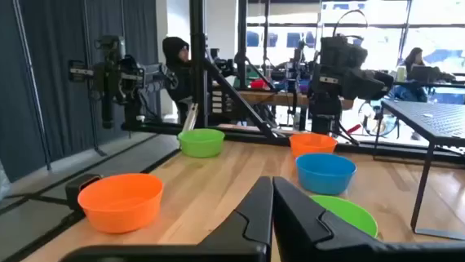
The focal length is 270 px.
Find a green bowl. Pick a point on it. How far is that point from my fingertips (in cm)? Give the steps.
Where the fingertips would meet: pixel (278, 190), depth ~ 10.9 cm
Green bowl: pixel (201, 139), depth ~ 72.3 cm
Forward = object depth - fingertip depth = 72.3 - 10.9 = 61.4 cm
Right of the fingertips ~ -14.9 cm
Down from the fingertips ~ -3.2 cm
Distance = sqrt(forward**2 + right**2 + down**2) = sqrt(61.4**2 + (-14.9)**2 + (-3.2)**2) = 63.3 cm
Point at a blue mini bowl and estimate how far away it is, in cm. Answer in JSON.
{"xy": [321, 182], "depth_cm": 49.2}
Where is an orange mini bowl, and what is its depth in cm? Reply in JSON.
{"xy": [118, 200], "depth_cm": 43.5}
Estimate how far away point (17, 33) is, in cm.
203.7
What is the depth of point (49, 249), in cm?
34.1
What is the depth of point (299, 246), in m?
0.071
